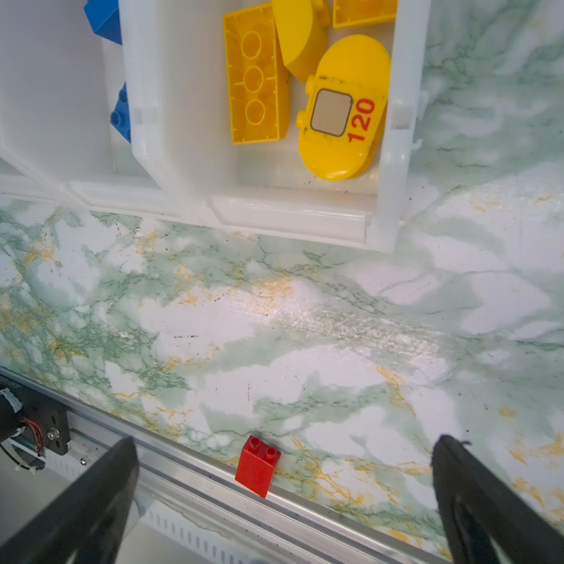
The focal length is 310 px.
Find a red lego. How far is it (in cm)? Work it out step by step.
Position in the image: (260, 457)
Edge pixels: (248, 488), (264, 442)
Size in pixels = √((264 - 248)² + (488 - 442)²) = 49 px
True size ≈ 4.1 cm
Depth = focal length · true size / size in pixels = 310 · 4.1 / 49 = 25.9 cm
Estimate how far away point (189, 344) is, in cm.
28.5
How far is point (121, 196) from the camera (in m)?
0.216
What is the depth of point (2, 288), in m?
0.379
